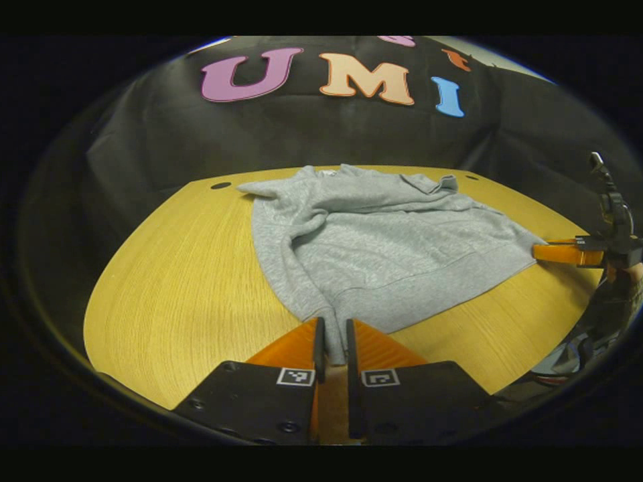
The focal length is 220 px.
Input: How far away from the viewer does the point at <263, 261> sit?
Output: About 22.1 centimetres.
Input: How far away from the viewer does the point at <429, 210> sit?
Output: About 33.2 centimetres.
Input: How far away from the viewer does the point at <297, 108> sit?
Output: About 54.2 centimetres.
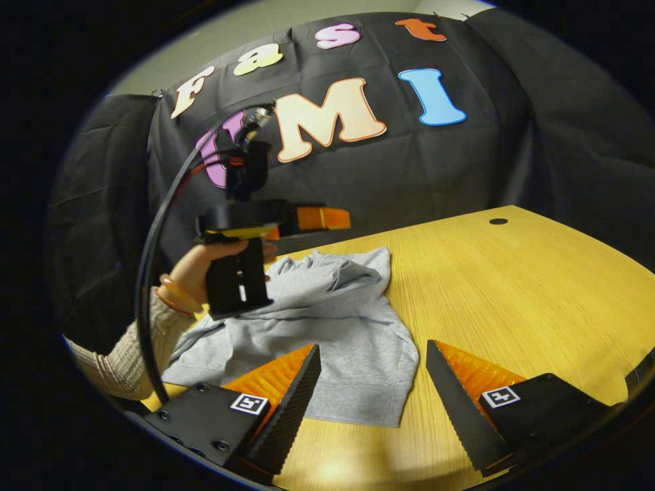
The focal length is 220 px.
Input: How far away from the viewer does the point at <359, 261> sit?
Output: About 50.2 centimetres.
Input: How far away from the viewer does the point at <362, 185> sit?
Output: About 67.3 centimetres.
Input: How far away from the viewer does the point at <451, 184> sit?
Output: About 60.1 centimetres.
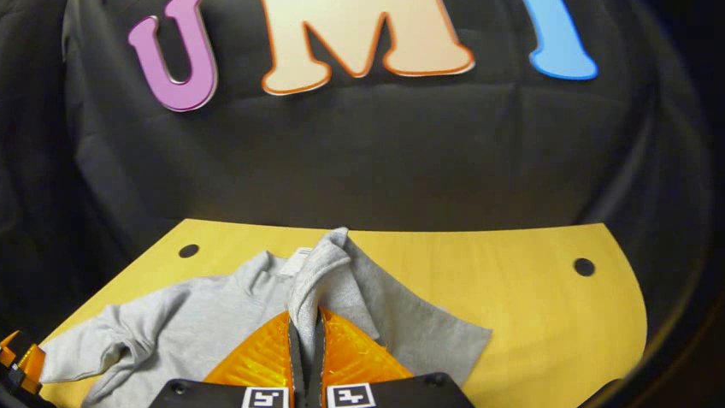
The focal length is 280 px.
Input: How far away from the viewer does the point at <167, 364> sit?
Output: About 26.9 centimetres.
Input: How far away from the viewer does the point at <279, 342> sit?
Output: About 9.7 centimetres.
Input: How far away from the viewer does the point at <228, 378> sit?
Output: About 6.5 centimetres.
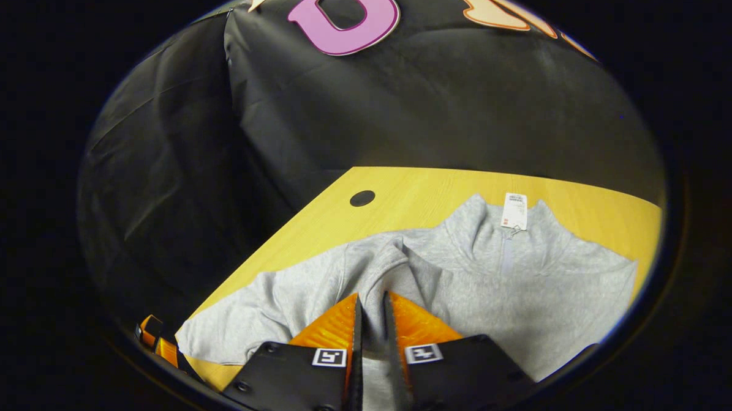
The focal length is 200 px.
Input: How far away from the viewer does the point at <366, 91> sit?
Output: About 35.4 centimetres.
Input: How far away from the viewer does the point at <284, 327> sit?
Output: About 18.9 centimetres.
Input: How far away from the viewer does the point at <459, 106> sit?
Output: About 28.3 centimetres.
